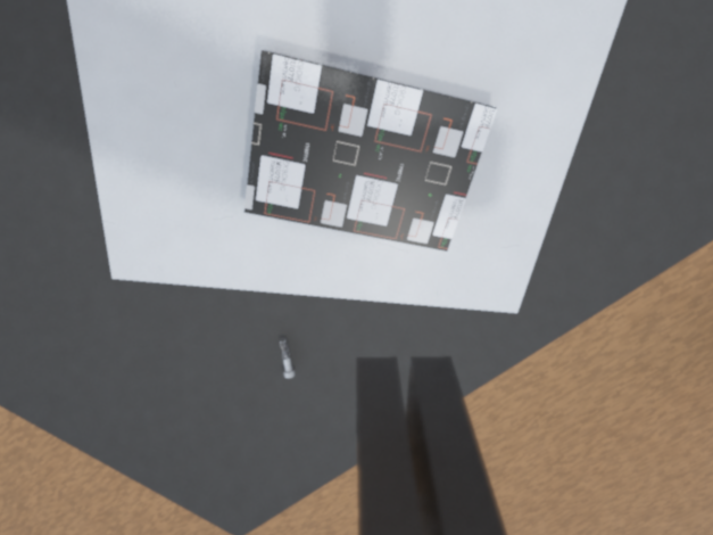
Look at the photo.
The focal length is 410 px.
The book at (362, 153) is at a depth of 321 mm.
Of the bolt at (287, 359) and the spot at pixel (350, 73), the more distant from the viewpoint is the bolt at (287, 359).
Of the pair the spot at pixel (237, 104) and the spot at pixel (585, 492), the one farther out is the spot at pixel (585, 492).
The difference in camera distance, the spot at pixel (582, 408) minus the spot at pixel (301, 381), is 1317 mm.
The picture puts the spot at pixel (414, 126) at a depth of 313 mm.
The distance separating the book at (362, 153) and the spot at pixel (285, 36) is roughly 99 mm.
Between the spot at pixel (301, 381) and the bolt at (287, 359), the distance is 42 mm.
